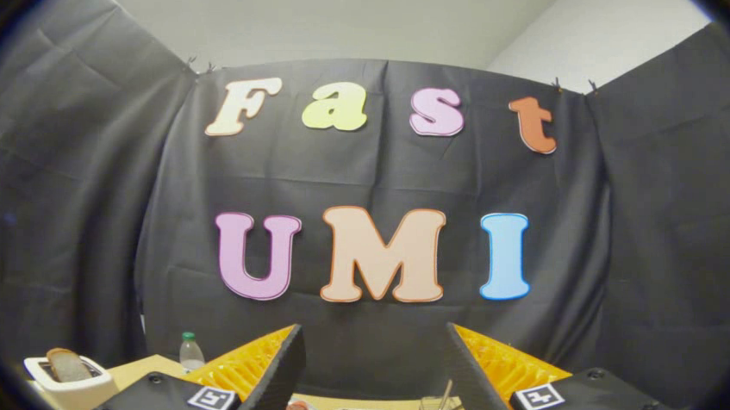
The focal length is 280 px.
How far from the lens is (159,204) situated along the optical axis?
2.779 feet

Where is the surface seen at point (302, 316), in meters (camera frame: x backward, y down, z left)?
(-0.730, 0.359, 0.183)

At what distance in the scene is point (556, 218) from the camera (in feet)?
2.466

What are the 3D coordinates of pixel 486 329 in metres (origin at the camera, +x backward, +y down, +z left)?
(-0.678, 0.406, -0.343)

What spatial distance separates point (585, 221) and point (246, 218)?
108.6 cm

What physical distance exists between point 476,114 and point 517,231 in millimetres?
470

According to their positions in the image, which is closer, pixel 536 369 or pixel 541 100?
pixel 536 369

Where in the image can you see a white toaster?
[69, 385]

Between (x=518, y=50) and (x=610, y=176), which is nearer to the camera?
(x=610, y=176)

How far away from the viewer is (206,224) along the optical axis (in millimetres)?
824

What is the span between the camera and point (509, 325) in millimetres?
667

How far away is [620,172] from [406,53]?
6.401 ft

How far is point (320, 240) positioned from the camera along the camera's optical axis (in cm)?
77.8

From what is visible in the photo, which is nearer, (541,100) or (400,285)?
(400,285)

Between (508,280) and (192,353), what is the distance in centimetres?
87.3

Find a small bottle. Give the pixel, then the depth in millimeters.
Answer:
(190, 351), 493 millimeters

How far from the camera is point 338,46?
1.954m

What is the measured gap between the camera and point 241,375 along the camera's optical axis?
0.083m

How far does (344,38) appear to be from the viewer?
6.161ft
